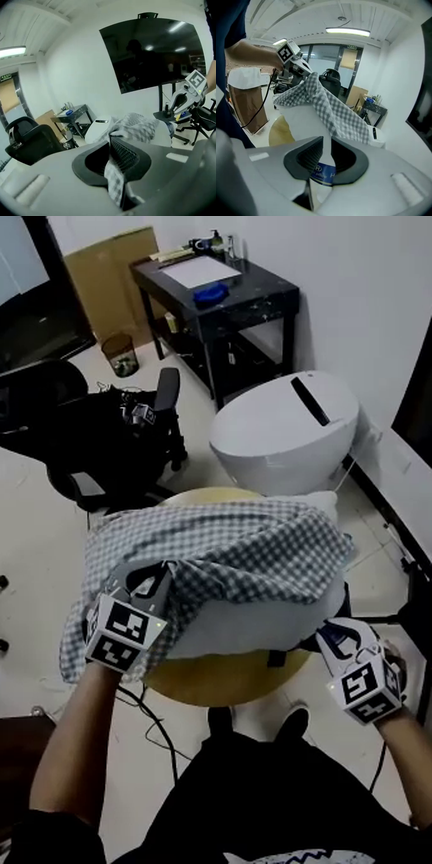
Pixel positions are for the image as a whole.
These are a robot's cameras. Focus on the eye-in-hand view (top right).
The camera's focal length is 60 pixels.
Which is further off, the surface at (x=377, y=134) or the surface at (x=369, y=89)?
Answer:
The surface at (x=369, y=89).
Less than 2ft from the camera: is that where the surface at (x=369, y=123) is? (Y/N)
Answer:
N.
Say the depth of the surface at (x=334, y=90).
Answer:
2.6ft.
Is it the surface at (x=362, y=82) or the surface at (x=269, y=109) that's closer to the camera?
Answer:
The surface at (x=269, y=109).
Guess how far the surface at (x=375, y=79) is from the lens.
Answer:
5.0ft.
